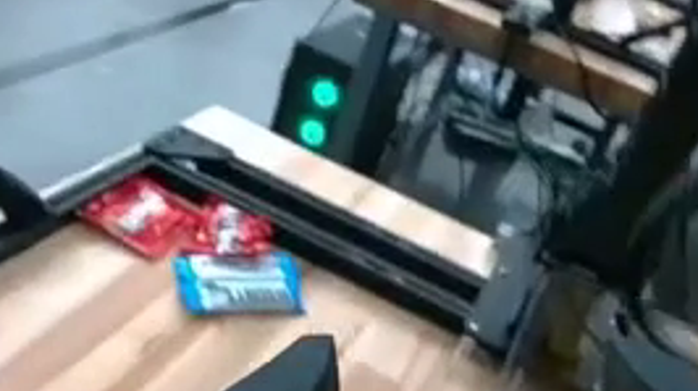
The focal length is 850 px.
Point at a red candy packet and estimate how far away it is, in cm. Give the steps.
Position in the image: (229, 234)
Edge pixels: (195, 228), (271, 228)
Size in pixels = 271 - 195 = 76 px
Real size ≈ 6.2 cm
Distance = focal length · real size / size in pixels = 850 · 6.2 / 76 = 69.3 cm
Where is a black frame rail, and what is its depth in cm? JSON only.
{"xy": [324, 234], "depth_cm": 74.3}
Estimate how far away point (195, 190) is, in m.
0.735
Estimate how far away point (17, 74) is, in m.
2.762
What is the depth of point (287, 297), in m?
0.656
